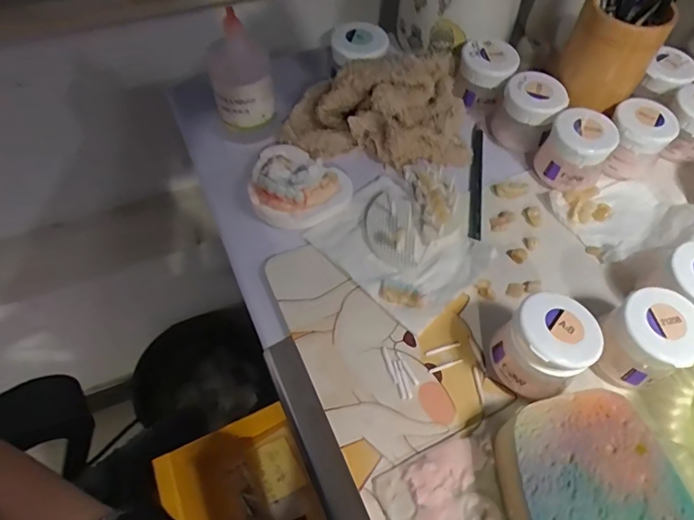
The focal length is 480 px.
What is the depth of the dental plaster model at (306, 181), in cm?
37.2
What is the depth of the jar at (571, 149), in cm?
38.9
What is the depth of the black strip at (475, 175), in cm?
40.3
